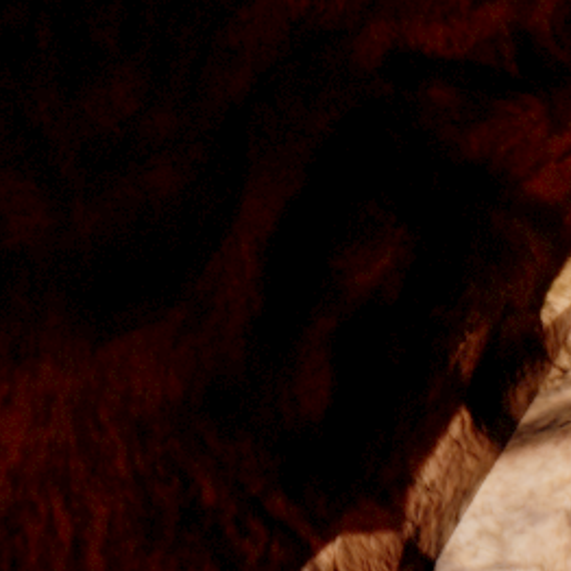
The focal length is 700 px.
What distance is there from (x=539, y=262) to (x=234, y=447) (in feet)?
7.20

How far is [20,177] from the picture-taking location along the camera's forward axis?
10.8 feet

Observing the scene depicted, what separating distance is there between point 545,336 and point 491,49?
2.33 meters

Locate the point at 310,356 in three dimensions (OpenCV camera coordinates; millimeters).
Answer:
(141, 379, 3840)

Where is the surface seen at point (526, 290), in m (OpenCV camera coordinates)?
(1.47, 0.02, 4.22)

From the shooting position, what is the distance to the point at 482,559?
3.91 metres

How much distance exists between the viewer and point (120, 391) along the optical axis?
3.46 metres

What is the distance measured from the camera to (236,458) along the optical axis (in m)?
3.70

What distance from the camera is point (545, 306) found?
169 inches

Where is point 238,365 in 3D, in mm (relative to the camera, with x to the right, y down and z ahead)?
(-255, 430, 3888)

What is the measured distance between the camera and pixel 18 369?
2864 millimetres

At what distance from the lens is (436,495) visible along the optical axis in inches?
157

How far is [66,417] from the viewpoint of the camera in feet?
10.3

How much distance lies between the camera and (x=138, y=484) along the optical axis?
338cm
